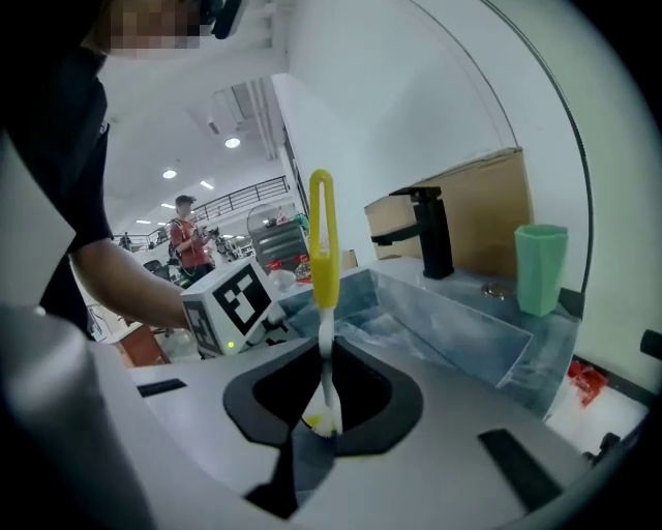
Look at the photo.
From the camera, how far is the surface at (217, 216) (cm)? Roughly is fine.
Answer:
Looks like 525cm.
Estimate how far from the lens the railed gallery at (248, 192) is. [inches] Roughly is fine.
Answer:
Somewhere near 215in.
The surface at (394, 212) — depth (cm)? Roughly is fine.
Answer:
49cm from the camera.
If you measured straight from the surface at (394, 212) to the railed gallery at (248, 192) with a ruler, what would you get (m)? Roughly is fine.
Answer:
About 6.58m apart.
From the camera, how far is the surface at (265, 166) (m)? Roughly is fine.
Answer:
Somewhere near 5.12m.
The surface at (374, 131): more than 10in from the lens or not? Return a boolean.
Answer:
True
